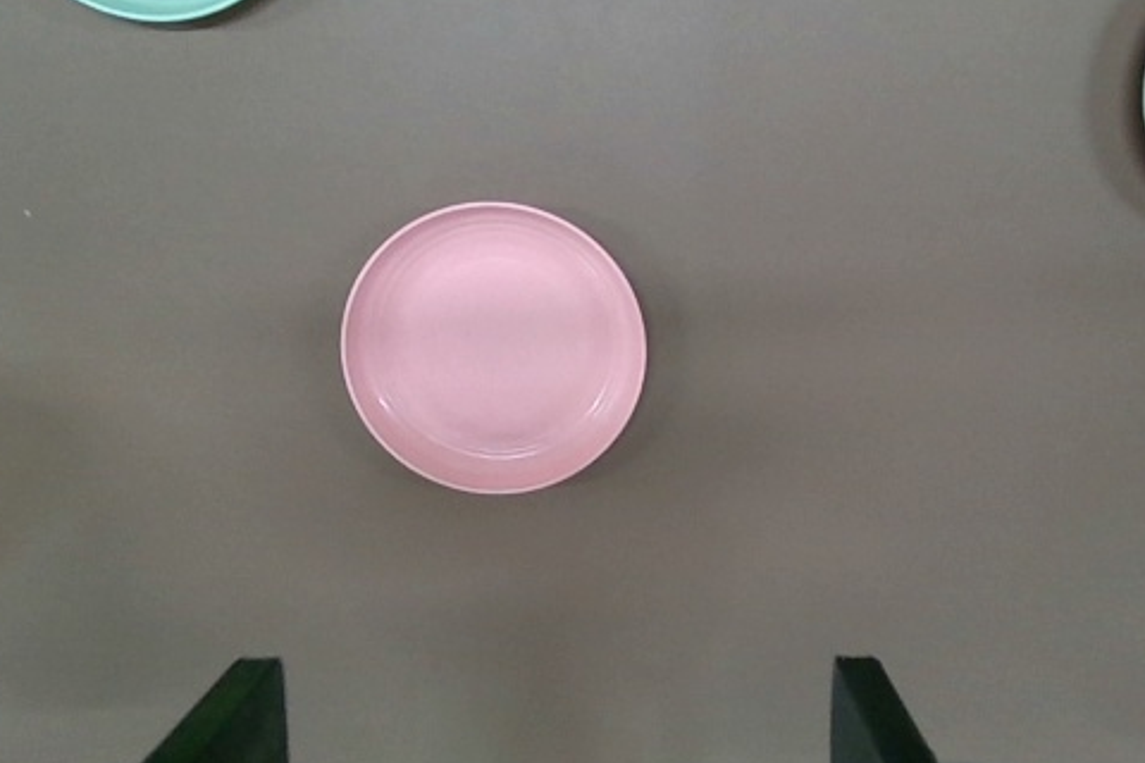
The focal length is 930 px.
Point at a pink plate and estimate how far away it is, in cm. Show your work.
Location: (494, 330)
Edge pixels: (342, 348), (645, 348)
Apparent size = 645 - 342 = 303 px
True size ~ 19.8 cm
Distance from the camera = focal length * true size / apparent size = 930 * 19.8 / 303 = 60.8 cm
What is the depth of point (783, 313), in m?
0.629
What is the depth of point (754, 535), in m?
0.668
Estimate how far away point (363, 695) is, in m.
0.691
